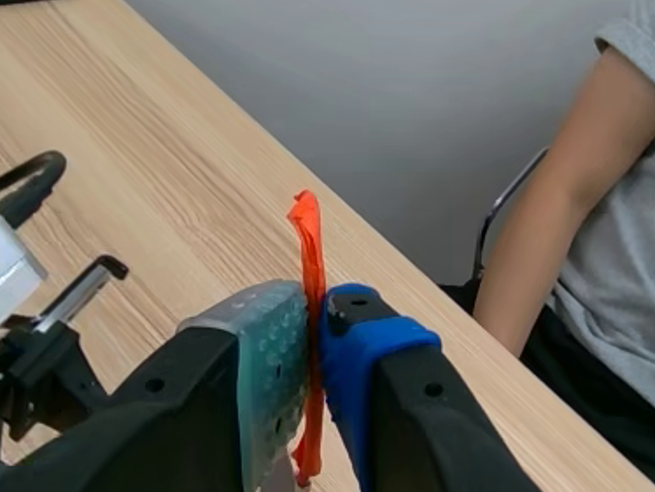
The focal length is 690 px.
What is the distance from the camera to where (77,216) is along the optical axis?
0.559 m

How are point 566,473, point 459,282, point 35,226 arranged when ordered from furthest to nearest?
1. point 459,282
2. point 35,226
3. point 566,473

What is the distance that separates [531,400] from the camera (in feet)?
1.702

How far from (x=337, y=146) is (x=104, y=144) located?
19.21 inches

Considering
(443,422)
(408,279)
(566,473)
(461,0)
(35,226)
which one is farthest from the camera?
(461,0)

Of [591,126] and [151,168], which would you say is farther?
[591,126]

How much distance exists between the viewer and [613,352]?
71.8cm

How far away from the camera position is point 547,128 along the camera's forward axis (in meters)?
1.010

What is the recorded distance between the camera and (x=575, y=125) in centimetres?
75.3

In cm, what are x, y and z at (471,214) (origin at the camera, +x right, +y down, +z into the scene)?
(24.1, -5.2, 113.5)

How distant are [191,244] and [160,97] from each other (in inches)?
7.75

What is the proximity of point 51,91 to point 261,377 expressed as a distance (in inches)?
24.44

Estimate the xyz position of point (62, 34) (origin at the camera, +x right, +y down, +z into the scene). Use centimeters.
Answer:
(-26.7, -21.3, 72.8)

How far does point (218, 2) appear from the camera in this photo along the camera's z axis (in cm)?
91.6

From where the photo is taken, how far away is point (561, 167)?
75.3cm

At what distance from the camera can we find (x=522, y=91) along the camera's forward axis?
97.2cm

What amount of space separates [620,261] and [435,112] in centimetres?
38.1

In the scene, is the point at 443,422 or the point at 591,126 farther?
the point at 591,126

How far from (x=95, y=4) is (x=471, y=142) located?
1.791ft

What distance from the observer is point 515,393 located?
1.705ft

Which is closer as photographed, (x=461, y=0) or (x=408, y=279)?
(x=408, y=279)

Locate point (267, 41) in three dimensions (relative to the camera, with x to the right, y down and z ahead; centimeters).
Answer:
(-8.0, -27.4, 95.0)

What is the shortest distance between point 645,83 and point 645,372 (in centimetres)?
30.5
